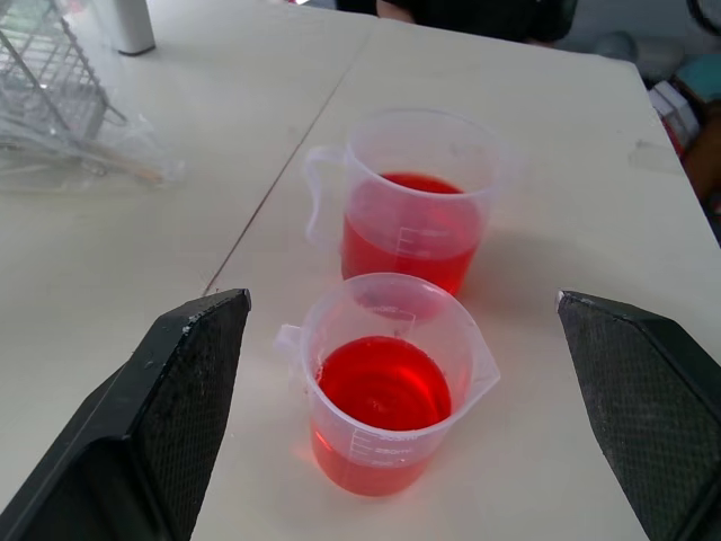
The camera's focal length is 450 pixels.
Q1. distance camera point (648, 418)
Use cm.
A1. 7.0 centimetres

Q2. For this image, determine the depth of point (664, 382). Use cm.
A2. 6.7 centimetres

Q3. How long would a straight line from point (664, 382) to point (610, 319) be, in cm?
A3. 1.6 centimetres

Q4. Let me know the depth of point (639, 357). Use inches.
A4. 2.8 inches

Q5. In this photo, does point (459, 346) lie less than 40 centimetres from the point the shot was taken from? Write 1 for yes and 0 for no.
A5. 1

